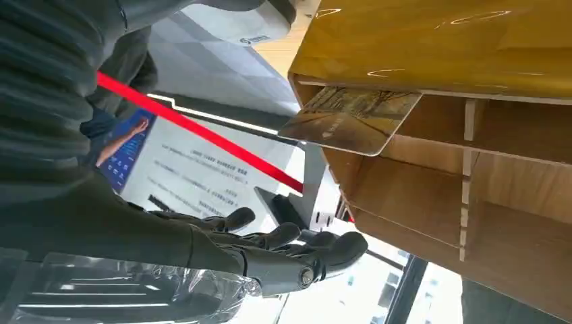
<question>camera to pixel (523, 196) distance pls</question>
<answer>20.1 centimeters from the camera.</answer>
<question>camera to the shiny yellow wooden desk at (438, 40) distance pls</question>
<answer>12.9 centimeters from the camera.</answer>
<question>camera to pixel (278, 97) distance pls</question>
<answer>287.0 centimeters from the camera.</answer>
<question>camera to the thin brown printed card at (351, 120) distance pls</question>
<answer>13.2 centimeters from the camera.</answer>
<question>camera to pixel (189, 48) distance pls</question>
<answer>263.0 centimeters from the camera.</answer>
<question>camera to pixel (212, 105) distance pls</question>
<answer>419.8 centimeters from the camera.</answer>
